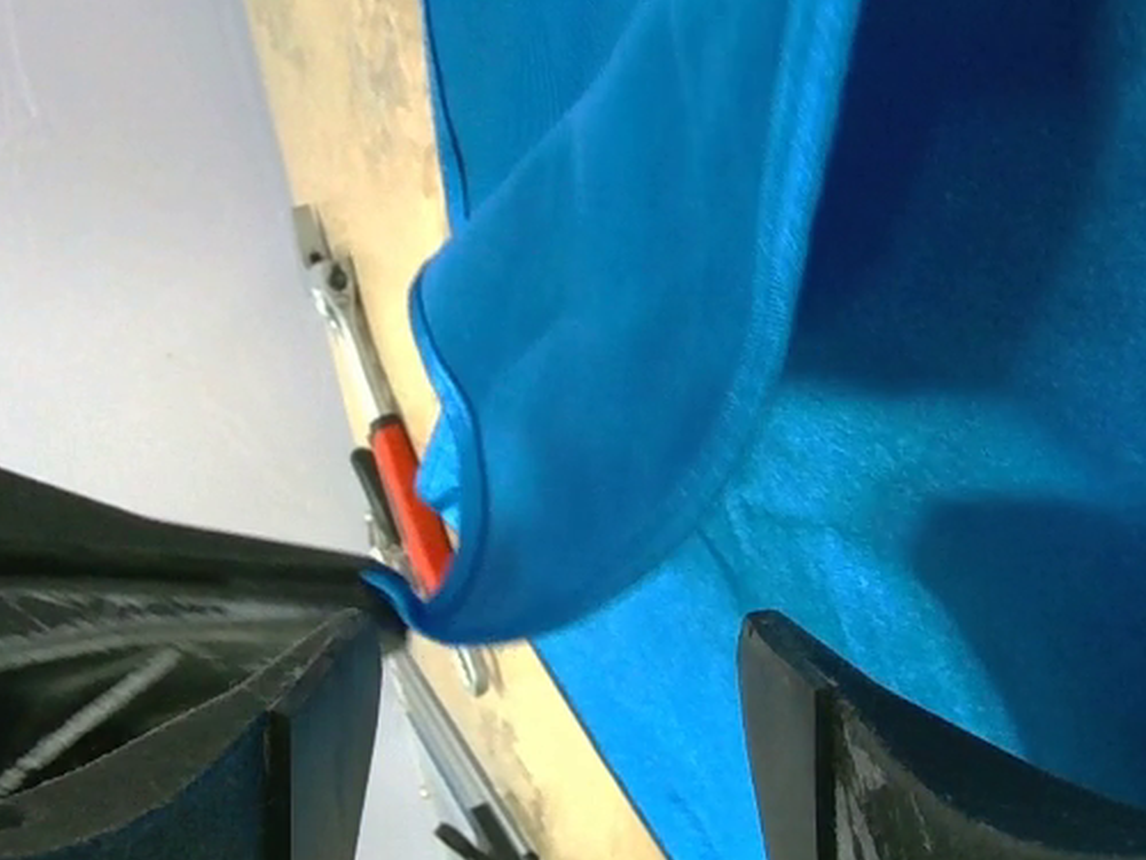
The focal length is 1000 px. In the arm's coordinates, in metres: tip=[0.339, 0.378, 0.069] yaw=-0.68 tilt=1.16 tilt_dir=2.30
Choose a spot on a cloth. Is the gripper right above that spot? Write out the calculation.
Cloth: at (966, 303)
Spot straight below the gripper: (838, 535)
Error right in the picture: about 0.012 m
Error up in the picture: about 0.050 m
Picture right, in the arm's axes = (cos(yaw), sin(yaw)) = (cos(-0.68), sin(-0.68)) = (0.778, -0.629)
Picture up, in the arm's axes = (-sin(yaw), cos(yaw)) = (0.629, 0.778)
Move = error right * picture right + error up * picture up = 0.012 * (0.778, -0.629) + 0.050 * (0.629, 0.778) = (0.041, 0.031) m
New position = tip + move = (0.339, 0.378) + (0.041, 0.031) = (0.380, 0.409) m
Distance to move = sqrt(0.041^2 + 0.031^2) = 0.051 m
Lined up (within 0.02 m)? 0.051 >= 0.02, so no
